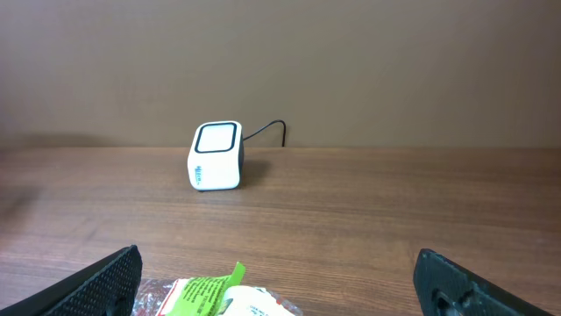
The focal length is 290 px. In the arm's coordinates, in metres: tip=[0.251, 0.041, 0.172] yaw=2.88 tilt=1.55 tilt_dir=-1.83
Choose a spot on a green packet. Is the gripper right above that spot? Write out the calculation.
Green packet: at (194, 298)
Where the gripper would land: below the picture
Offset right in the picture ≈ -0.089 m
Offset up in the picture ≈ 0.107 m
Picture right, in the arm's axes = (cos(yaw), sin(yaw)) = (cos(2.88), sin(2.88)) = (-0.966, 0.259)
Picture up, in the arm's axes = (-sin(yaw), cos(yaw)) = (-0.259, -0.966)
Move = offset right * picture right + offset up * picture up = -0.089 * (-0.966, 0.259) + 0.107 * (-0.259, -0.966) = (0.058, -0.126) m
Goal = tip + move = (0.251, 0.041) + (0.058, -0.126) = (0.309, -0.085) m
Distance to move = sqrt(0.058^2 + (-0.126)^2) = 0.139 m
Lined up (within 0.02 m)? 0.139 >= 0.02, so no
